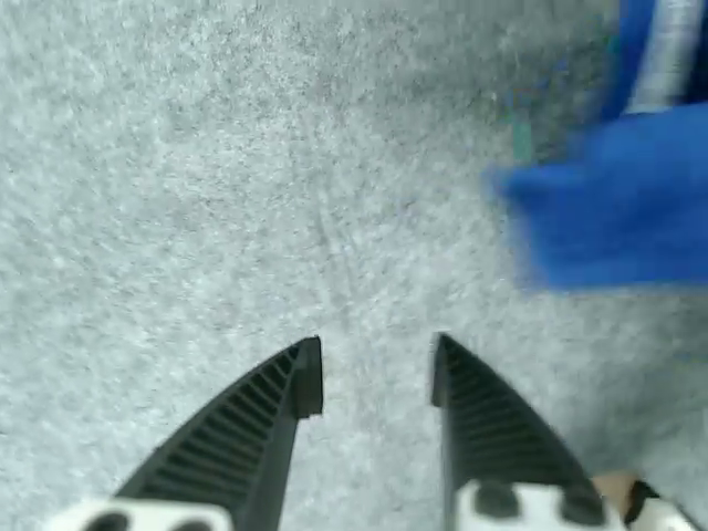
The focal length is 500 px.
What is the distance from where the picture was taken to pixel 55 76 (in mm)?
239

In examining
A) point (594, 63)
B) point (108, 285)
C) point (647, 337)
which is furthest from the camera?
point (108, 285)

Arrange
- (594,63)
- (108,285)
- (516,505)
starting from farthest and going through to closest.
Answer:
(108,285), (594,63), (516,505)

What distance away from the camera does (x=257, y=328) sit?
255mm

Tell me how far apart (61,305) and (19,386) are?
0.059 metres

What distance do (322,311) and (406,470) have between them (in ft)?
0.313

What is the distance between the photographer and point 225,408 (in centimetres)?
10.2

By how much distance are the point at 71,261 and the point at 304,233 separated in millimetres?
125

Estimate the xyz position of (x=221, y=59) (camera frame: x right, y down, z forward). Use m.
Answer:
(-0.059, -0.094, 0.227)

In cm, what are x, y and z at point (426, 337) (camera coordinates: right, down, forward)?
(3.6, 3.5, 24.3)

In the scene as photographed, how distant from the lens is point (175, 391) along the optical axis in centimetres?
26.9

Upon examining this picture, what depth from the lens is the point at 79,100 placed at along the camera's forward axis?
240 mm

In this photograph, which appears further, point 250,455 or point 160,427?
point 160,427

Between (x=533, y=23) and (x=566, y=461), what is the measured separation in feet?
0.611

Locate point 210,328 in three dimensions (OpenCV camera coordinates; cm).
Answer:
(-7.3, 3.2, 25.8)

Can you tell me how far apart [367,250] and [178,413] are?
0.453 feet

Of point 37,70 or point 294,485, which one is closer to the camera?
point 37,70

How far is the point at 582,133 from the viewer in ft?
0.705

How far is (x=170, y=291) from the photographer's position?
0.256m

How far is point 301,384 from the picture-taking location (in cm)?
11.9

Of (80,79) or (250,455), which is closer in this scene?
(250,455)

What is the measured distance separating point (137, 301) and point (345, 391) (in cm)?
11.7

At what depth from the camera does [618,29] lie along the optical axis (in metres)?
0.204
